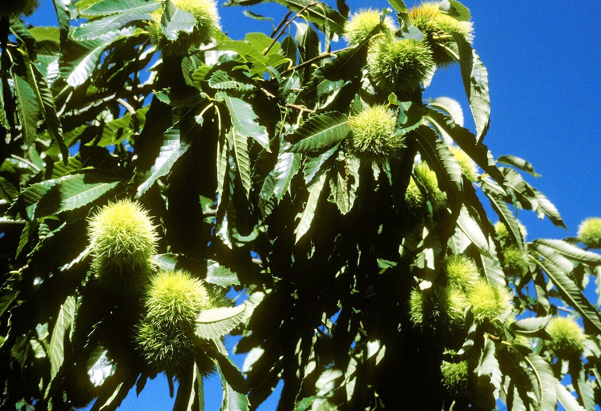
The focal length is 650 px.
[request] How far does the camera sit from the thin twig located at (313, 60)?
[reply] 0.75 m.
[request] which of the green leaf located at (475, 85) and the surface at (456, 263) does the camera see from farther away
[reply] That would be the surface at (456, 263).
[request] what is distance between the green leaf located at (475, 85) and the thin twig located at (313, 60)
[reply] About 0.20 m, straight-line.
